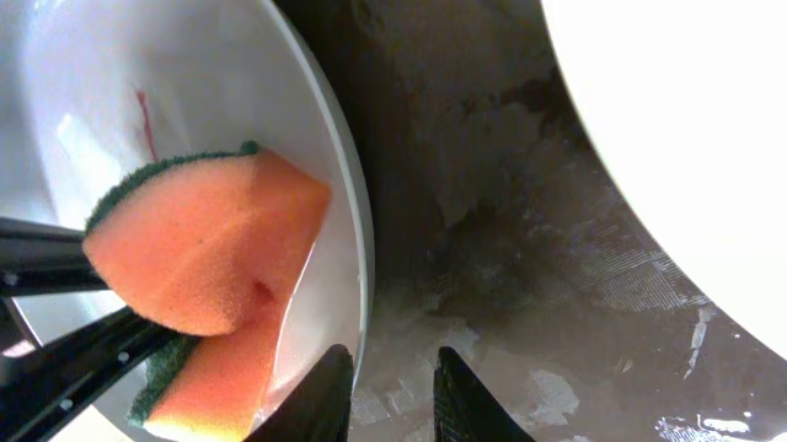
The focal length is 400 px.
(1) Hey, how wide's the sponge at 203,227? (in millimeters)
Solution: 54 millimeters.
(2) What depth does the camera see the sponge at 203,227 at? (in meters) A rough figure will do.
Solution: 0.10 meters.
